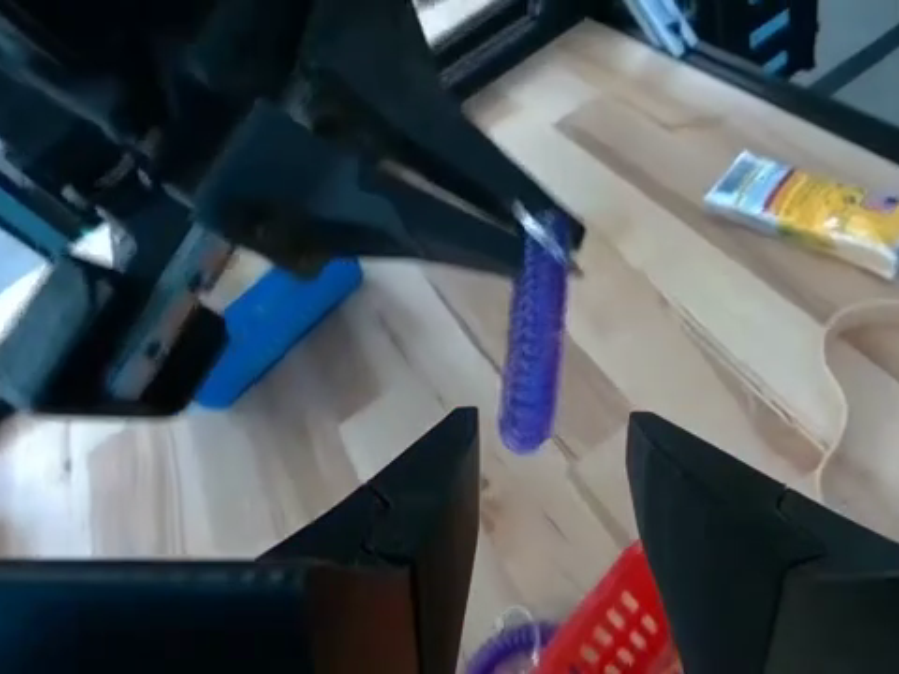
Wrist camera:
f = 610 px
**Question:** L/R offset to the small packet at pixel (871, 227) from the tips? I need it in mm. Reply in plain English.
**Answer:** Close to 153 millimeters right.

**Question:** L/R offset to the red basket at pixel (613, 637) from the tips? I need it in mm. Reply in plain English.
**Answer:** Close to 28 millimeters right.

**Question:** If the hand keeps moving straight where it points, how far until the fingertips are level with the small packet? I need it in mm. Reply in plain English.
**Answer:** About 169 millimeters.

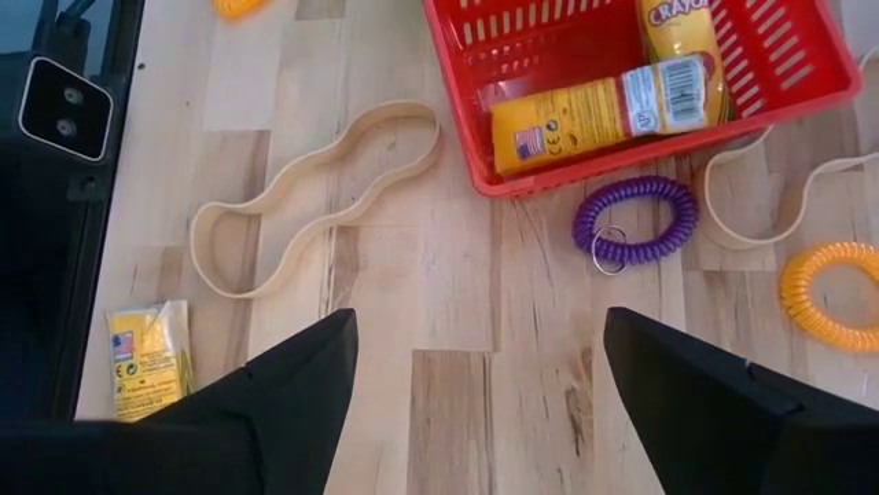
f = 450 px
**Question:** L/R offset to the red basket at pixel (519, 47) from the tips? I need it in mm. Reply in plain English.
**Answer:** Close to 28 millimeters right.

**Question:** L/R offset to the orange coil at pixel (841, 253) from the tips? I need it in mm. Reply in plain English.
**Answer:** Close to 171 millimeters right.

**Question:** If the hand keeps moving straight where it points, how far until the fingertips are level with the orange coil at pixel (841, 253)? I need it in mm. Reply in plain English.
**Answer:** About 95 millimeters.

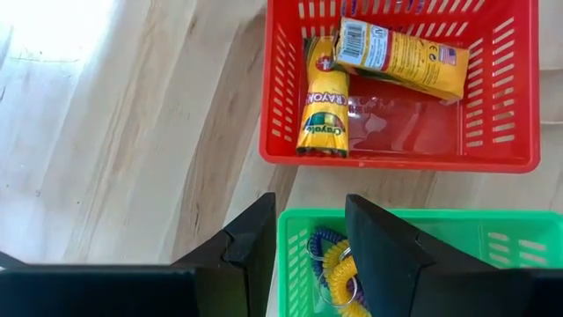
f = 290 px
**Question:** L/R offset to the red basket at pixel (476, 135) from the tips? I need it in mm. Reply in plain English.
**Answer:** Close to 121 millimeters right.

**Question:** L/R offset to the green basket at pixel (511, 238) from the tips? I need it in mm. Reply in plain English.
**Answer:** Close to 132 millimeters right.

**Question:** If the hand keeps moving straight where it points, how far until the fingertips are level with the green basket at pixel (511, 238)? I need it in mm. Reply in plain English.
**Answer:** About 52 millimeters.

